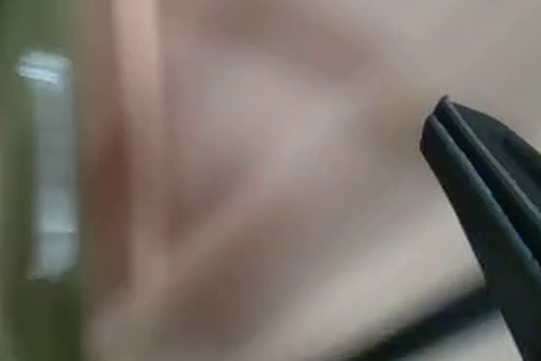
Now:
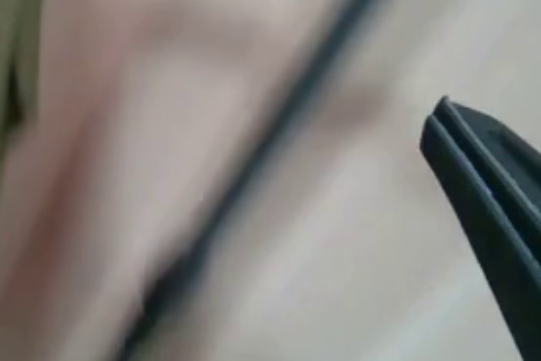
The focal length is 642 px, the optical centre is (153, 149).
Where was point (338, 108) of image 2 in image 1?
hidden
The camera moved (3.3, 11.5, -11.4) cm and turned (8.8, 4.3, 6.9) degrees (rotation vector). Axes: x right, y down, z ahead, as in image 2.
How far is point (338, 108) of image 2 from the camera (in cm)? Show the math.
Match in image 1: hidden, so can't triangulate
Depth by eye ≈ 63.0 cm
